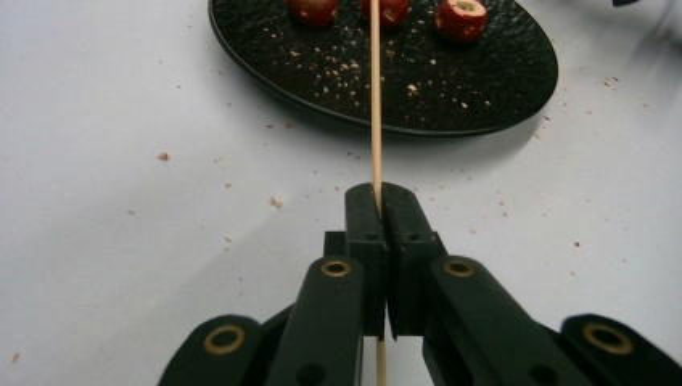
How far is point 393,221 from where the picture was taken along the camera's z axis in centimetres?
8.5

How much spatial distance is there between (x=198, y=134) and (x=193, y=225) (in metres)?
0.050

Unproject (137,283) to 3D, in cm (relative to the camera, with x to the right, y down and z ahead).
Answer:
(-7.1, 3.2, 12.1)

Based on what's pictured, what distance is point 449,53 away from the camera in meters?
0.219

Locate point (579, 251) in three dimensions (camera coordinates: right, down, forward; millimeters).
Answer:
(107, 26, 156)

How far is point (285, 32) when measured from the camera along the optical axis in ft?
0.661

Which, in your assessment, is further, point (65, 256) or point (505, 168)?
point (505, 168)

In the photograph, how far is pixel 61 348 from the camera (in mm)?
107

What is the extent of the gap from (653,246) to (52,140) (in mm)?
277

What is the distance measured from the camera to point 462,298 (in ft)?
0.202

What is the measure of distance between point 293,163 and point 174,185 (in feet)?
0.169

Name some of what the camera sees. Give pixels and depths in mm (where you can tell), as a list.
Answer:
- plate (484, 82): 201 mm
- skewer (373, 97)

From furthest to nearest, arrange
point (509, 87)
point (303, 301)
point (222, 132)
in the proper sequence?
point (509, 87), point (222, 132), point (303, 301)

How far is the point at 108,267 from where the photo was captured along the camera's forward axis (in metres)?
0.123

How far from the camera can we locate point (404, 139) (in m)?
0.182

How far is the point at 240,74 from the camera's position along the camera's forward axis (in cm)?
19.2

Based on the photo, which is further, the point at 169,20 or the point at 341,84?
the point at 169,20

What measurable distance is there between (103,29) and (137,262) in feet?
0.501
